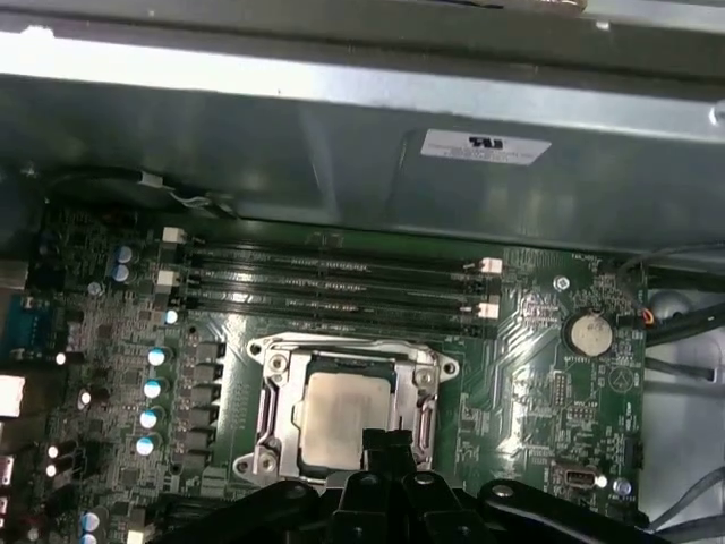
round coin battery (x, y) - x=590, y=331
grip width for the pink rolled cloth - Can't see any pink rolled cloth
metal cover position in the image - x=428, y=414
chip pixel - x=346, y=402
